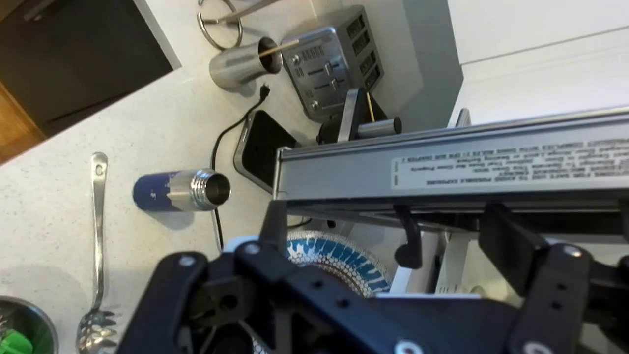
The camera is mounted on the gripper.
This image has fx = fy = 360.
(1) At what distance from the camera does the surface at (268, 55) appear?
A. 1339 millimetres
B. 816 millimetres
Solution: B
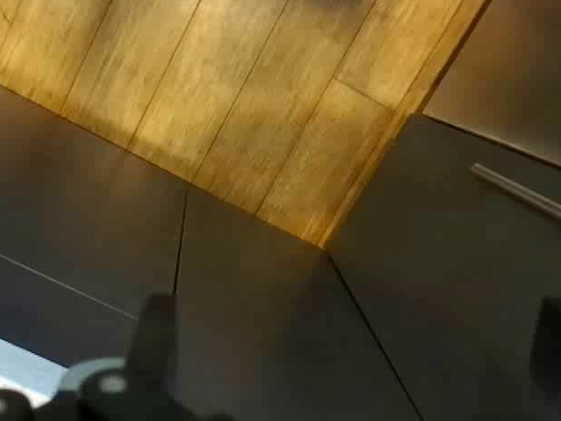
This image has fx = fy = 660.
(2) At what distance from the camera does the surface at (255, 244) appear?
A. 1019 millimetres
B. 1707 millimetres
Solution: A
